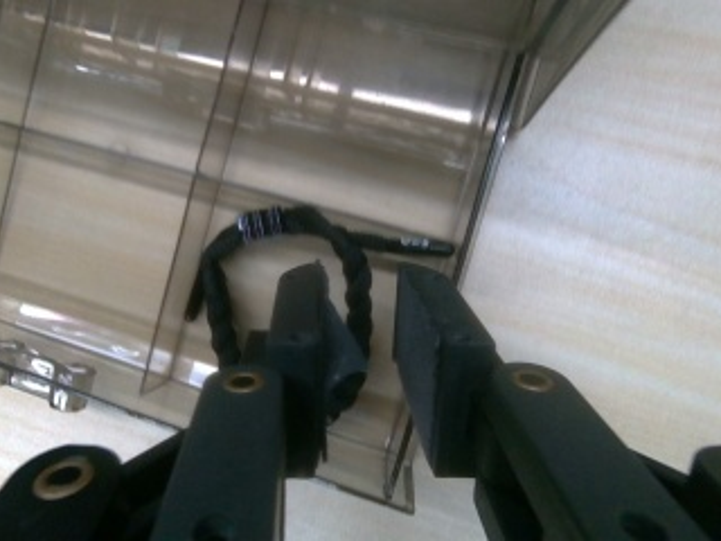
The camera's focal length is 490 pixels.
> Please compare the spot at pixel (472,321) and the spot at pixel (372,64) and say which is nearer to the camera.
spot at pixel (472,321)
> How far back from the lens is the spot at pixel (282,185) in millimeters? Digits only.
148
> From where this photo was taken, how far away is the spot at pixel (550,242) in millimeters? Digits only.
143
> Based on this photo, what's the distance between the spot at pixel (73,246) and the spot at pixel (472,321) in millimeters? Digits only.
134
